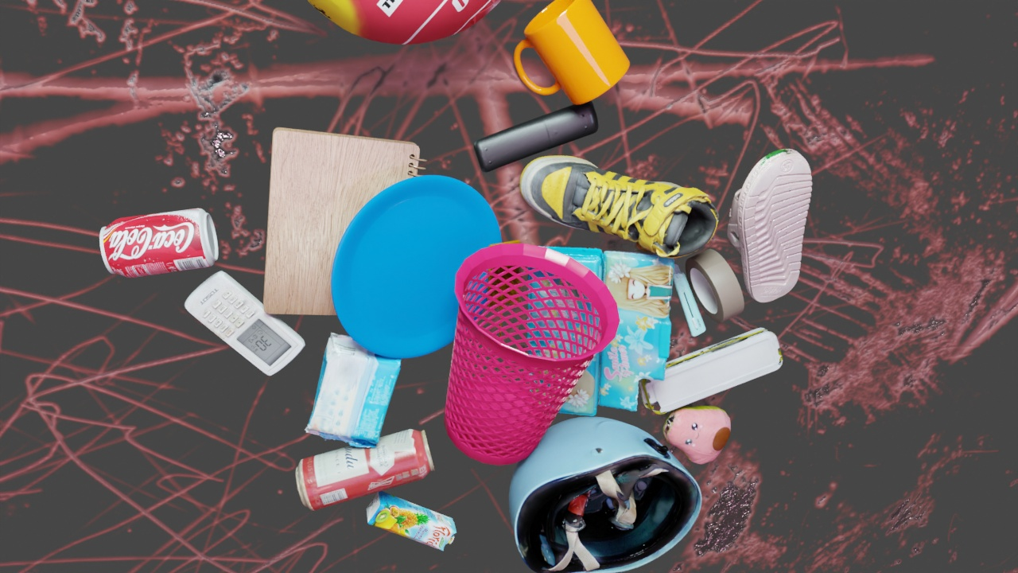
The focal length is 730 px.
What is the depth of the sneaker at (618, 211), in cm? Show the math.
Opposite edges: (520, 181), (714, 231)
Physical size parallel to the image plane: about 23.8 cm
Size in the image = sqrt((714 - 520)^2 + (231 - 181)^2) = 200 px
Depth = focal length * physical size / size in the image = 730 * 23.8 / 200 = 86.9 cm
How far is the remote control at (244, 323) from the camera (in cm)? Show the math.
Opposite edges: (198, 286), (289, 364)
Physical size parallel to the image plane: about 14.0 cm
Size in the image = sqrt((289 - 198)^2 + (364 - 286)^2) = 120 px
Depth = focal length * physical size / size in the image = 730 * 14.0 / 120 = 85.2 cm
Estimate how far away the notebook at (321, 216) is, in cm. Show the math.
Opposite edges: (329, 132), (329, 316)
Physical size parallel to the image plane: about 21.0 cm
Size in the image = 316 - 132 = 184 px
Depth = focal length * physical size / size in the image = 730 * 21.0 / 184 = 83.3 cm
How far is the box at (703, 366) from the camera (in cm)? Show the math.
Opposite edges: (641, 396), (779, 343)
Physical size parallel to the image plane: about 21.2 cm
Size in the image = sqrt((779 - 641)^2 + (396 - 343)^2) = 148 px
Depth = focal length * physical size / size in the image = 730 * 21.2 / 148 = 104.6 cm
